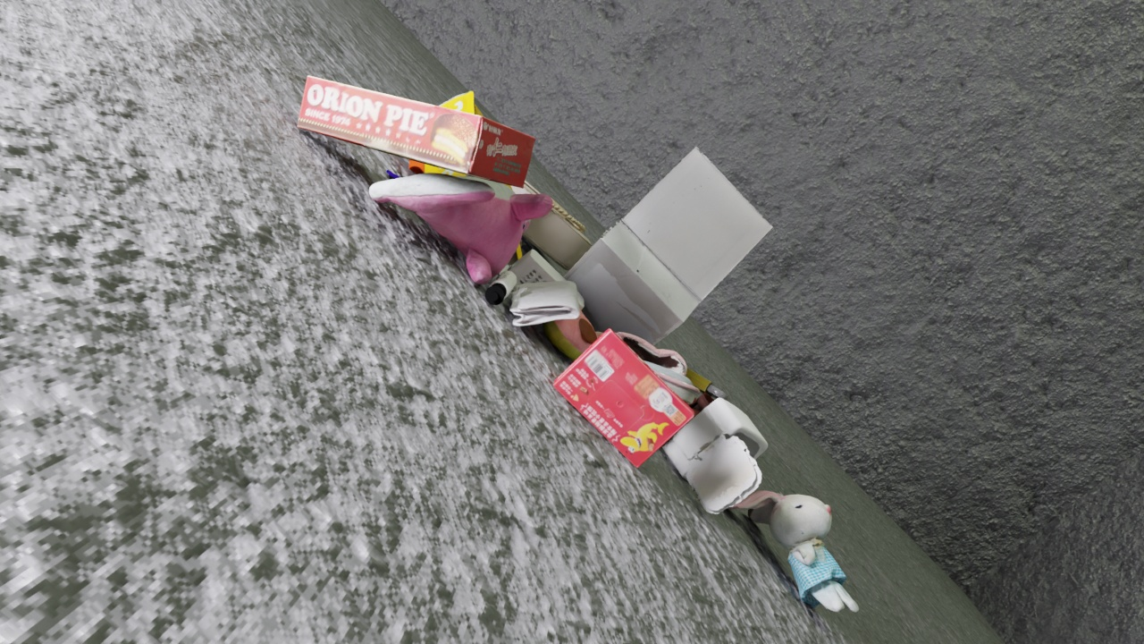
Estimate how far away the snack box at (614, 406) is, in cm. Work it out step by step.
Edges: (580, 355), (667, 441)
True size ≈ 13.4 cm
Apparent size = sqrt((667 - 580)^2 + (441 - 355)^2) = 122 px
Focal length ≈ 820 px
Distance from the camera = focal length * true size / apparent size = 820 * 13.4 / 122 = 90.1 cm
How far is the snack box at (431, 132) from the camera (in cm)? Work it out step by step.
Edges: (302, 99), (530, 160)
True size ≈ 25.4 cm
Apparent size = sqrt((530 - 302)^2 + (160 - 99)^2) = 236 px
Distance from the camera = focal length * true size / apparent size = 820 * 25.4 / 236 = 88.3 cm
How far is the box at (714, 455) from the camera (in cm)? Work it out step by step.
Edges: (693, 417), (750, 494)
True size ≈ 12.0 cm
Apparent size = sqrt((750 - 693)^2 + (494 - 417)^2) = 96 px
Distance from the camera = focal length * true size / apparent size = 820 * 12.0 / 96 = 102.5 cm
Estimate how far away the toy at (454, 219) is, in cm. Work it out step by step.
Edges: (375, 181), (493, 277)
True size ≈ 18.0 cm
Apparent size = sqrt((493 - 375)^2 + (277 - 181)^2) = 152 px
Distance from the camera = focal length * true size / apparent size = 820 * 18.0 / 152 = 97.1 cm
